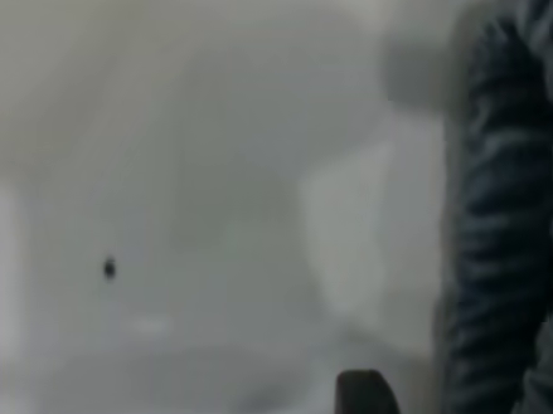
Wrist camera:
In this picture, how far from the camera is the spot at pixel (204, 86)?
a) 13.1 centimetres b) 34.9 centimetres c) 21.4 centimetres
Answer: a
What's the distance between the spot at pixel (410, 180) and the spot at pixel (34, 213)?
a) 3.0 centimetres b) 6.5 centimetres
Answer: b
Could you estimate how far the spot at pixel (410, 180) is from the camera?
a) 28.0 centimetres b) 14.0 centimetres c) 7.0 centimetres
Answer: b
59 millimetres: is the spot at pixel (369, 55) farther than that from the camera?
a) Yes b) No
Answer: a
